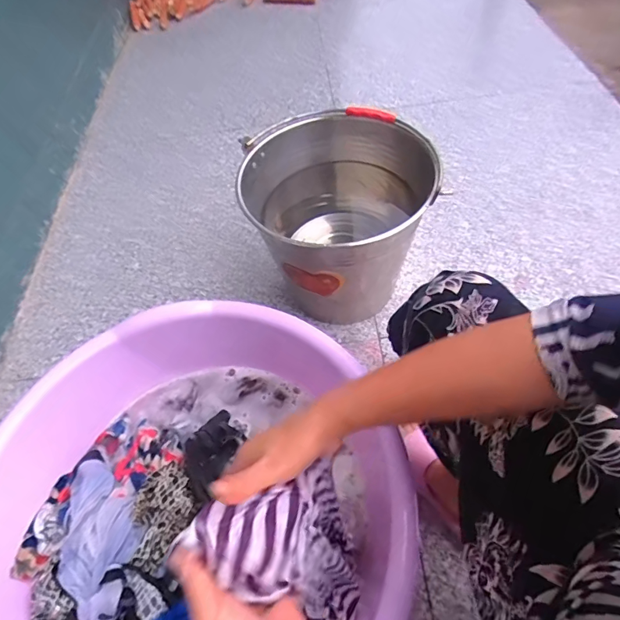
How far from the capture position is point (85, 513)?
606 mm

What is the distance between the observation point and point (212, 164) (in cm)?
117.8

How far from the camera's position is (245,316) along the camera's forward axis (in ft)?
2.12

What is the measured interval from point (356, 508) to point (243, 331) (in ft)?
1.01

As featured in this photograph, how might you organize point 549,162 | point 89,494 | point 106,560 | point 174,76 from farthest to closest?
point 174,76 → point 549,162 → point 89,494 → point 106,560

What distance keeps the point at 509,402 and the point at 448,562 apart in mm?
426

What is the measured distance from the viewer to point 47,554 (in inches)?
23.06

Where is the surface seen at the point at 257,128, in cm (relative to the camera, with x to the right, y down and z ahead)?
(-15.5, -54.0, 126.7)

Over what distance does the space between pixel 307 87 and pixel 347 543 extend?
4.152 feet

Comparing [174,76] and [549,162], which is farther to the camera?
[174,76]

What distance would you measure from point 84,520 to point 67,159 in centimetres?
101.1

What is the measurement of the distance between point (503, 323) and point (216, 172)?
998 millimetres

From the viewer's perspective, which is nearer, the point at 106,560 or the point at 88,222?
the point at 106,560

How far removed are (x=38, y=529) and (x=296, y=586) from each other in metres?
0.47

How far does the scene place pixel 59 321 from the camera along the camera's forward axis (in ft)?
3.06

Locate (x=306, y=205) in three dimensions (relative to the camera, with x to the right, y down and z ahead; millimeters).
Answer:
(-7, -206, 843)

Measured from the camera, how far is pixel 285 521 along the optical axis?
34.5cm

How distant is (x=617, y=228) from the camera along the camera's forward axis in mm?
920

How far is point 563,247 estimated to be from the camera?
35.83 inches

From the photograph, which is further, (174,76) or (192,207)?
(174,76)

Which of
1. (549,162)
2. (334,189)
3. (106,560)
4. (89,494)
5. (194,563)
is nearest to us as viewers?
(194,563)

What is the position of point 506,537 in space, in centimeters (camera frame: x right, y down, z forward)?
(17.7, 20.5, 38.5)

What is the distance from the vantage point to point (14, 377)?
2.830ft
